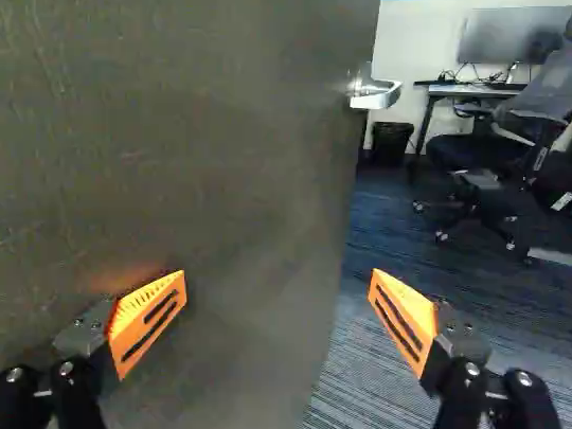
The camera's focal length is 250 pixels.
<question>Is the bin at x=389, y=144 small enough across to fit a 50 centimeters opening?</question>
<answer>Yes</answer>
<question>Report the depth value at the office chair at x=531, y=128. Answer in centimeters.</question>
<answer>The depth is 129.1 centimeters.</answer>
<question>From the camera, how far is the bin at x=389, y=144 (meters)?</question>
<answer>2.522 meters or so.</answer>
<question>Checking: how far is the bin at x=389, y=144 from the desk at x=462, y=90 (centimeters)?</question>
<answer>Straight line: 72.1 centimeters.</answer>
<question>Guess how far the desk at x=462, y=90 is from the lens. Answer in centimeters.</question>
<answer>About 189.7 centimeters from the camera.</answer>
